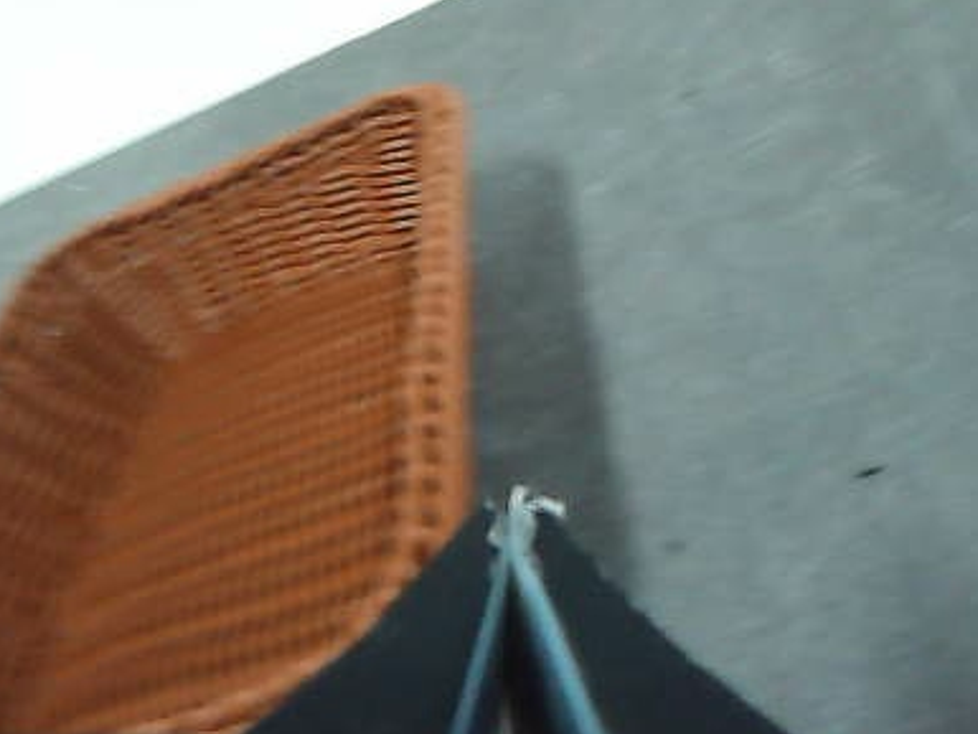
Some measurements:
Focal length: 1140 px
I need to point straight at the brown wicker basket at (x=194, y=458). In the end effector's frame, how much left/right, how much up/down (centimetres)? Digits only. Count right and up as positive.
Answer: (-11.4, -12.1)
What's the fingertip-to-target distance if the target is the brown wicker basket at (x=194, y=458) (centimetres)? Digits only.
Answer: 29.0
